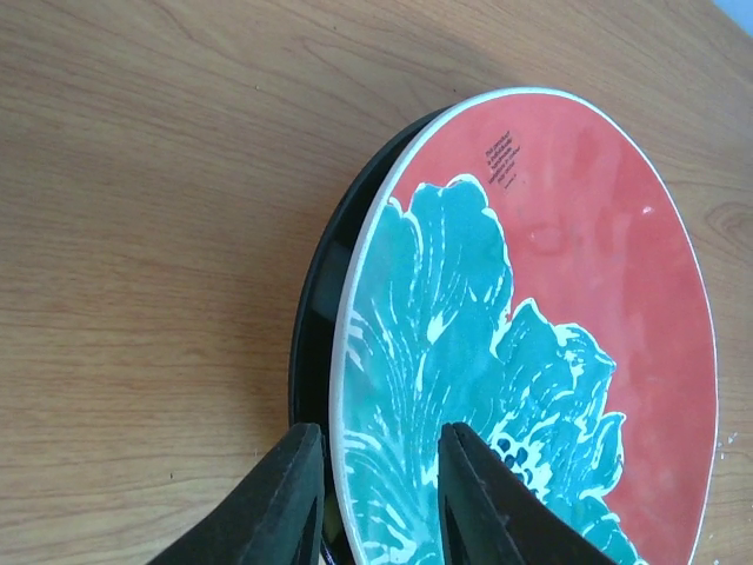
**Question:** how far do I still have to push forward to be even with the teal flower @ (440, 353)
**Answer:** 5 cm

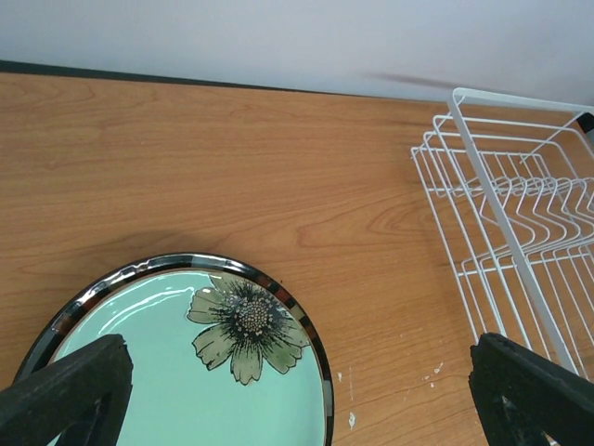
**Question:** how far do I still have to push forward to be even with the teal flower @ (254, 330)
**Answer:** 16 cm

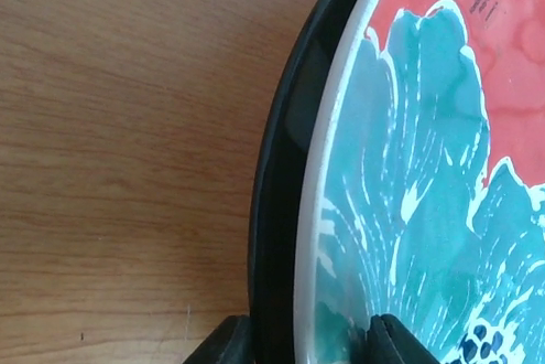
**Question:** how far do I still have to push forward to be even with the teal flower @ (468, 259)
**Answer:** 4 cm

